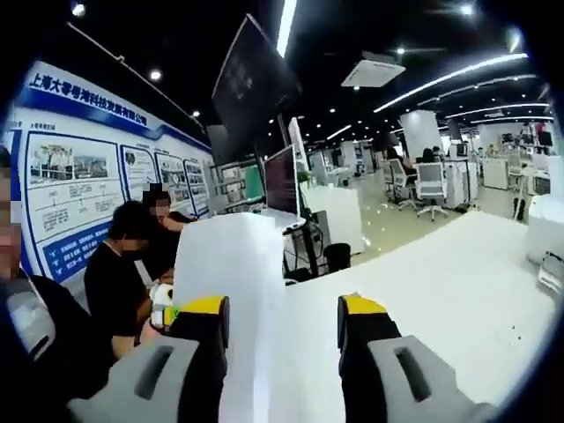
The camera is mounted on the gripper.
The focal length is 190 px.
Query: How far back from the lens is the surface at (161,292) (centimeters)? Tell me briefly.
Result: The surface at (161,292) lies at roughly 26cm from the camera.
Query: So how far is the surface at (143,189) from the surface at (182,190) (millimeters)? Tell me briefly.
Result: The direct distance between the surface at (143,189) and the surface at (182,190) works out to 1193mm.
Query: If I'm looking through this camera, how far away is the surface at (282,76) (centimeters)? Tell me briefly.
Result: The camera is separated from the surface at (282,76) by 42cm.
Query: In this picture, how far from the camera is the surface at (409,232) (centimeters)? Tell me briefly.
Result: The distance from the camera to the surface at (409,232) is 216cm.
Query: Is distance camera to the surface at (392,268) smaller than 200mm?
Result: Nope.
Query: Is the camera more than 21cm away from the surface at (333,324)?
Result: Yep.
